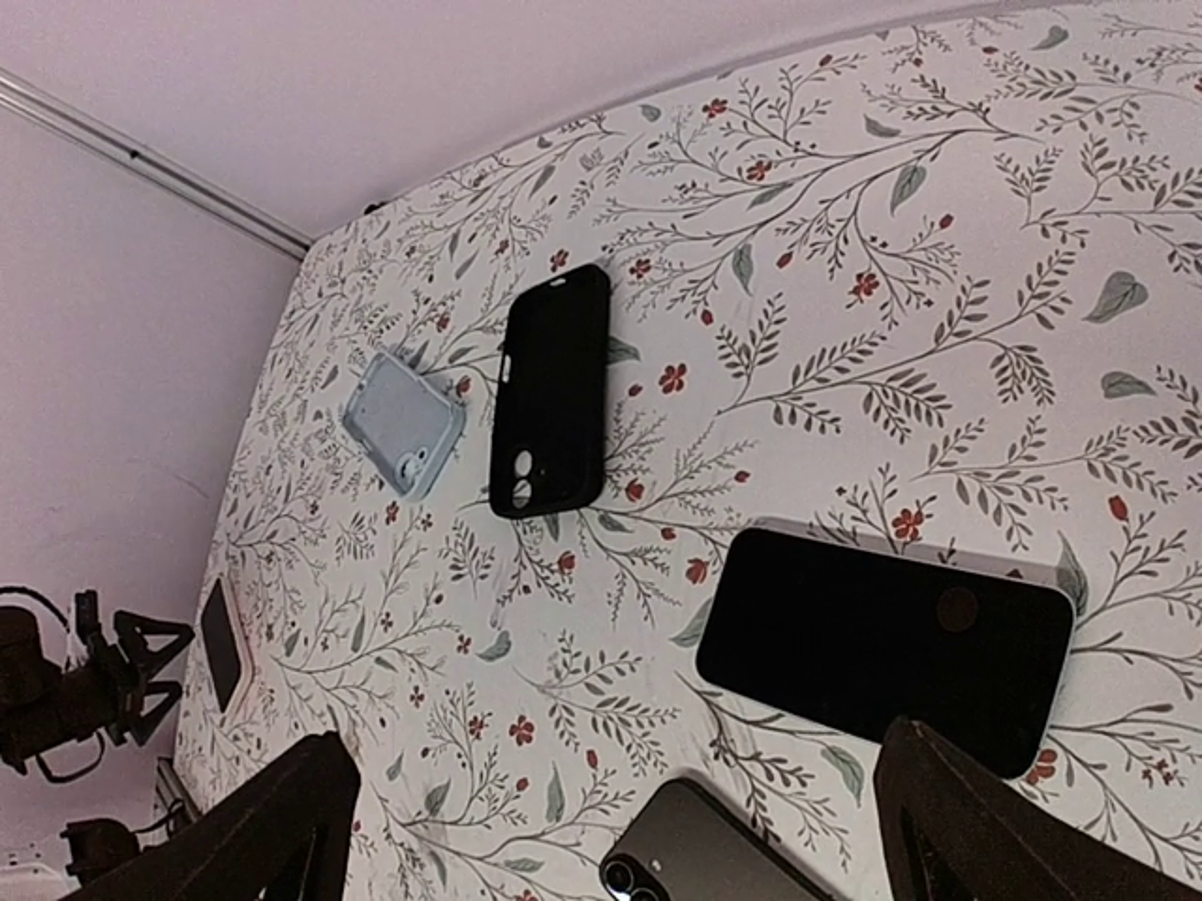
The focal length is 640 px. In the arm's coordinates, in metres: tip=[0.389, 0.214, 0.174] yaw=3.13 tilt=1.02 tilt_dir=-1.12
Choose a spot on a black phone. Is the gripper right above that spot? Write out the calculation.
Black phone: pixel (840, 637)
Where the gripper would land: (864, 727)
Error right in the image ~ -0.006 m
Error up in the image ~ 0.036 m
Image right, in the arm's axes = (cos(yaw), sin(yaw)) = (cos(3.13), sin(3.13)) = (-1.000, 0.012)
Image up, in the arm's axes = (-sin(yaw), cos(yaw)) = (-0.012, -1.000)
Move = error right * image right + error up * image up = -0.006 * (-1.000, 0.012) + 0.036 * (-0.012, -1.000) = (0.006, -0.036) m
Goal = tip + move = (0.389, 0.214) + (0.006, -0.036) = (0.395, 0.178) m
Distance to move = sqrt(0.006**2 + (-0.036)**2) = 0.036 m
Lined up (within 0.02 m)? 0.036 >= 0.02, so no
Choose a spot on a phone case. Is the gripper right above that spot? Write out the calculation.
Phone case: pixel (406, 427)
Where the gripper would land: (864, 727)
Error right in the image ~ -0.295 m
Error up in the image ~ 0.218 m
Image right, in the arm's axes = (cos(yaw), sin(yaw)) = (cos(3.13), sin(3.13)) = (-1.000, 0.012)
Image up, in the arm's axes = (-sin(yaw), cos(yaw)) = (-0.012, -1.000)
Move = error right * image right + error up * image up = -0.295 * (-1.000, 0.012) + 0.218 * (-0.012, -1.000) = (0.292, -0.222) m
Goal = tip + move = (0.389, 0.214) + (0.292, -0.222) = (0.681, -0.008) m
Distance to move = sqrt(0.292**2 + (-0.222)**2) = 0.367 m
Lined up (within 0.02 m)? 0.367 >= 0.02, so no
